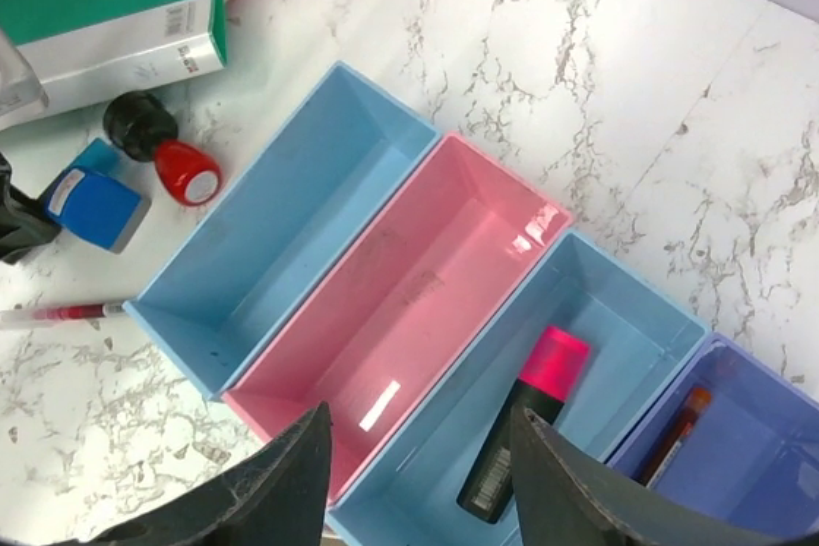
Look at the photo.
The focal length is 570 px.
Prompt: Give me the range from the camera to the red cap at (555,363). Answer in millimeters. Number only.
Response: 291

Prompt: What's the grasp width for the red cap at (555,363) (millimeters)? Number only.
Response: 26

